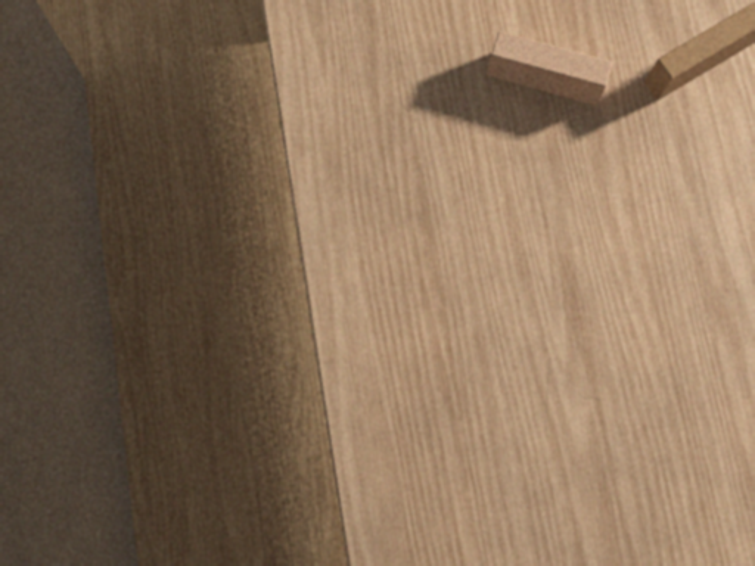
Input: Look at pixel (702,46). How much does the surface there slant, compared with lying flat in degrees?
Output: 0°
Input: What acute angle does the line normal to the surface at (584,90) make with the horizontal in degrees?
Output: 0°
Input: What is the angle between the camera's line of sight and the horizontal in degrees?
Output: 77°
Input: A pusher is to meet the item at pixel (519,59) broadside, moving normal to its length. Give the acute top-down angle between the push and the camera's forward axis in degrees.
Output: 17°
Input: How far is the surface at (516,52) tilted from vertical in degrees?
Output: 88°
